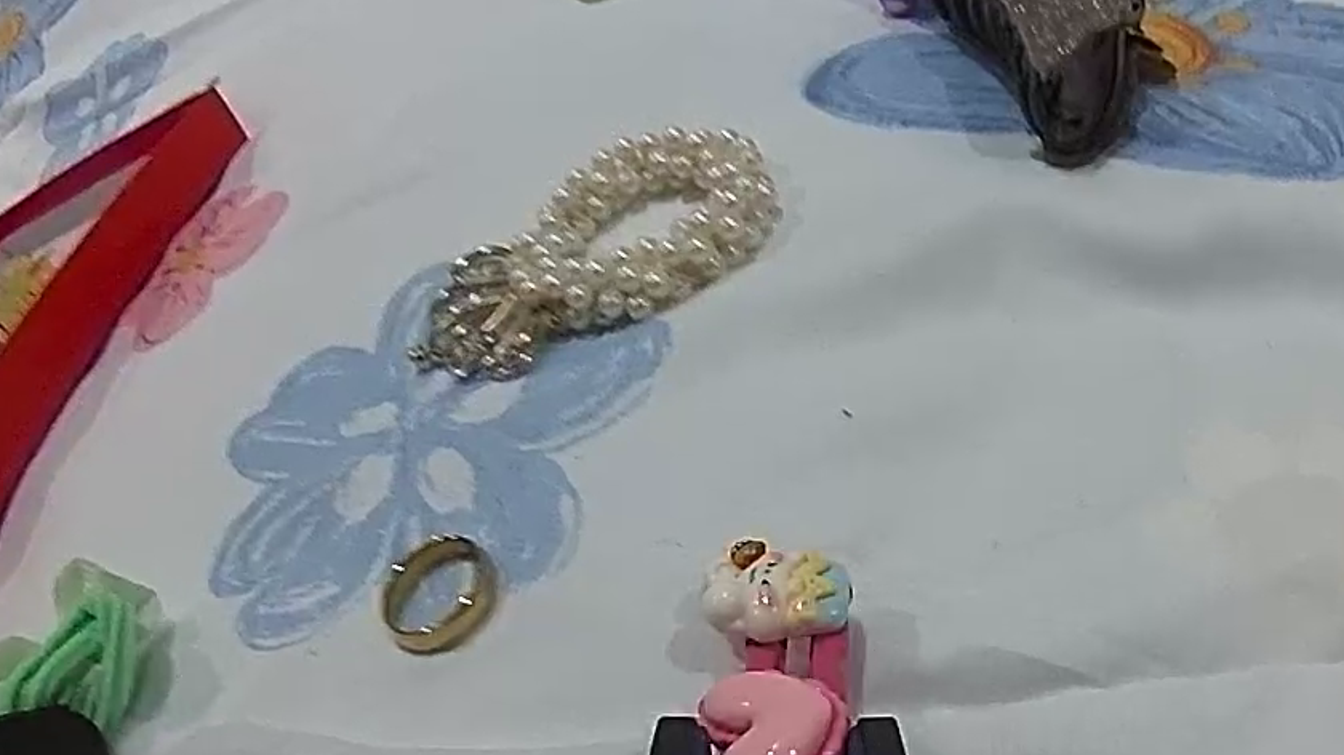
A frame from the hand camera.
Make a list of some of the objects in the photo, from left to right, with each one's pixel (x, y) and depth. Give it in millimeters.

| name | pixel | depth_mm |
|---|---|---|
| gold ring | [474, 607] | 169 |
| pearl bracelet | [500, 304] | 219 |

